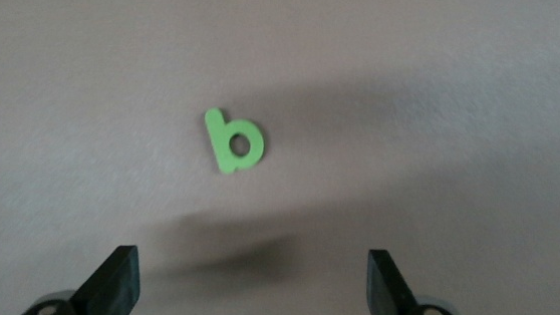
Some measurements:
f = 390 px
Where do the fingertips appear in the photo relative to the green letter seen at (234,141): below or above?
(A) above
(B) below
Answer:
B
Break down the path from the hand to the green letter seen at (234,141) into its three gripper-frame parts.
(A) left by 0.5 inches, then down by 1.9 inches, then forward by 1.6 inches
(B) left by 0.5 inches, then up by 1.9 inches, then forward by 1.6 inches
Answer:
B
